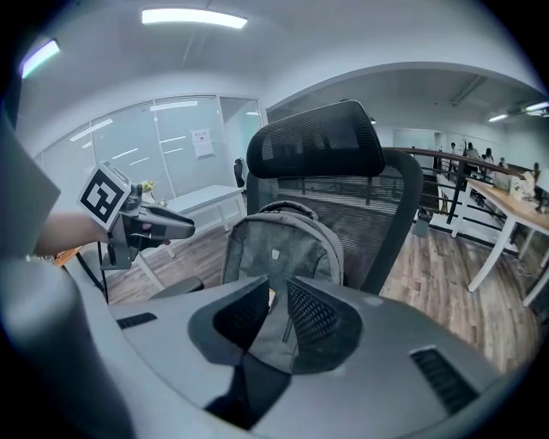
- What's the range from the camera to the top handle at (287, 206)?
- The top handle at (287, 206) has a depth from the camera of 0.298 m.
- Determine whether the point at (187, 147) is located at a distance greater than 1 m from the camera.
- yes
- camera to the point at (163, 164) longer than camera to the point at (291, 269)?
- yes
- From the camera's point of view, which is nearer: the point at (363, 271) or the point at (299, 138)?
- Weighing the point at (363, 271) against the point at (299, 138) for camera distance, the nearer is the point at (363, 271).
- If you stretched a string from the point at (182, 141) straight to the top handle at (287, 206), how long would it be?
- The Euclidean distance from the point at (182, 141) to the top handle at (287, 206) measures 2.368 m.
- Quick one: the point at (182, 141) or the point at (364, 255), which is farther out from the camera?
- Comparing the point at (364, 255) with the point at (182, 141), the object at greater depth is the point at (182, 141).
